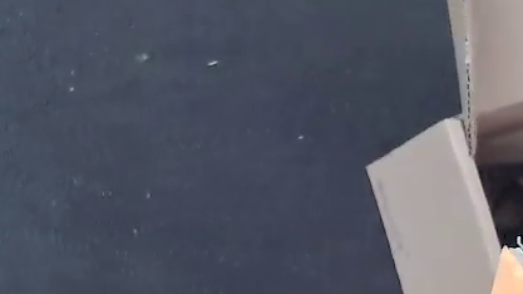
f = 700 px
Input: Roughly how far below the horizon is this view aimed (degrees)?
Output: 71
